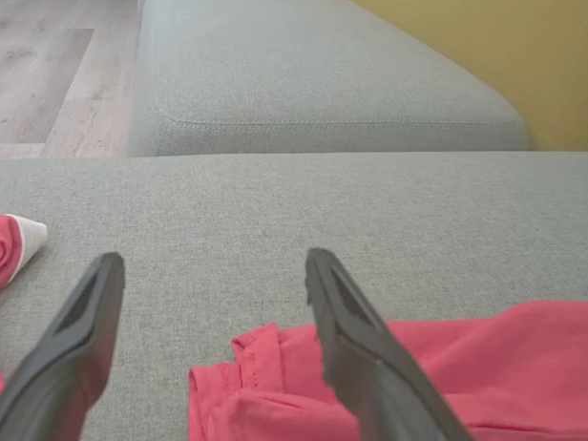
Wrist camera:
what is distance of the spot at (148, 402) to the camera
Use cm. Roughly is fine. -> Roughly 21 centimeters.
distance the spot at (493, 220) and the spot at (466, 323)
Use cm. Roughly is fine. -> Roughly 14 centimeters.
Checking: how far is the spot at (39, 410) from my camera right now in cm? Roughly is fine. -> Roughly 6 centimeters.
